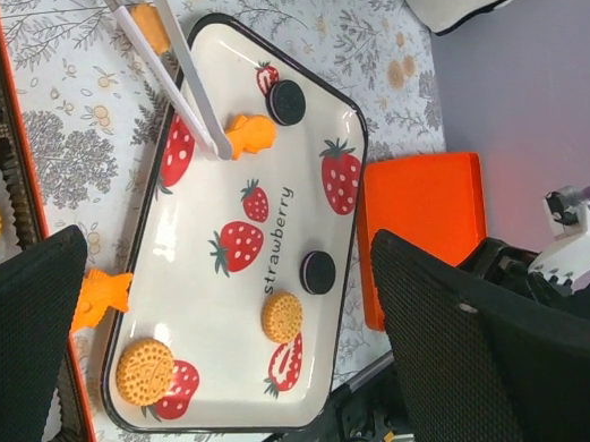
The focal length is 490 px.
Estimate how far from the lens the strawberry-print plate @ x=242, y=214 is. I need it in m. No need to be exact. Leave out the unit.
0.46
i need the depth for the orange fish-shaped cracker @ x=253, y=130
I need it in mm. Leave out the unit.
449
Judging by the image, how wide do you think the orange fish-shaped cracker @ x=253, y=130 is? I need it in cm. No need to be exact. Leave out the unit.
4
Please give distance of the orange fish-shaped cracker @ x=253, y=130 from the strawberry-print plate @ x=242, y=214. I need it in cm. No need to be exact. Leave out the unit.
8
